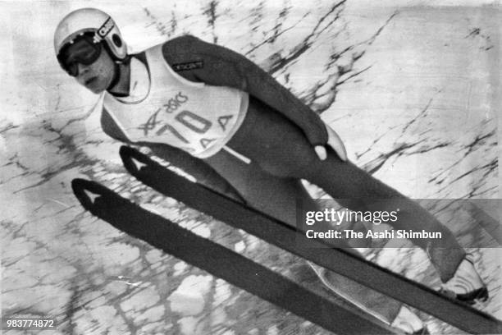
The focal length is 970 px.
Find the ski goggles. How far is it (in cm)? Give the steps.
Position in the image: (79, 53)
Endpoints: (61, 66), (100, 43)
Size in pixels = √((100 - 61)² + (66 - 43)²) = 45 px
Physical size ≈ 16.8 cm
Distance from the camera = focal length × physical size / size in pixels = 970 × 16.8 / 45 = 362.1 cm
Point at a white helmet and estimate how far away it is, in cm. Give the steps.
Position in the image: (90, 25)
Endpoints: (59, 23), (125, 43)
Size in pixels = √((125 - 59)² + (43 - 23)²) = 69 px
Physical size ≈ 25.3 cm
Distance from the camera = focal length × physical size / size in pixels = 970 × 25.3 / 69 = 355.7 cm
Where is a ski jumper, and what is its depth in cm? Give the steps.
Position in the image: (291, 142)
Endpoints: (163, 56), (463, 255)
Size in pixels = √((463 - 163)² + (255 - 56)²) = 360 px
Physical size ≈ 133.7 cm
Distance from the camera = focal length × physical size / size in pixels = 970 × 133.7 / 360 = 360.2 cm
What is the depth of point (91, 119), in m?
3.698
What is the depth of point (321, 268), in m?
3.731
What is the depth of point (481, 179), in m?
3.796
